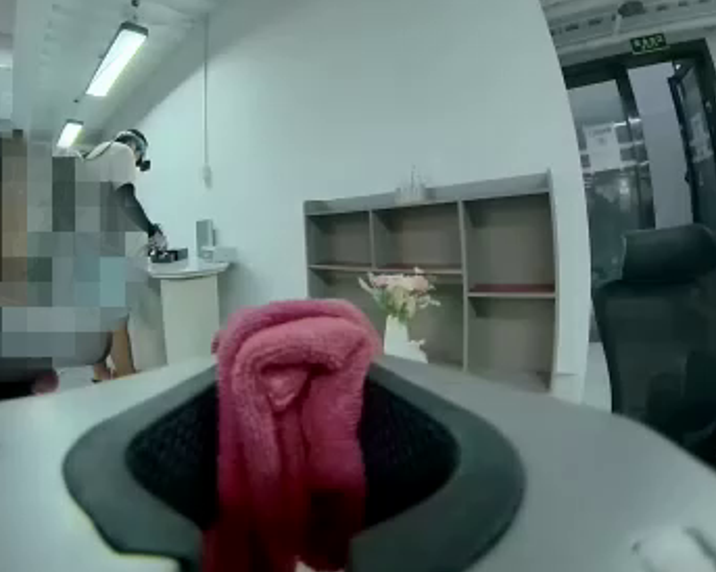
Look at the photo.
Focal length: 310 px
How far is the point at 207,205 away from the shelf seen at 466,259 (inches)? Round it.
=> 64 in
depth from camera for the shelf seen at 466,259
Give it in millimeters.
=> 956 mm
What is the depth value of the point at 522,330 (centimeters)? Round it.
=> 100 cm
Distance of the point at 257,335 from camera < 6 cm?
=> no
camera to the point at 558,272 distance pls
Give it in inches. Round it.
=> 33 in
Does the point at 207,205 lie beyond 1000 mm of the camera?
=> yes
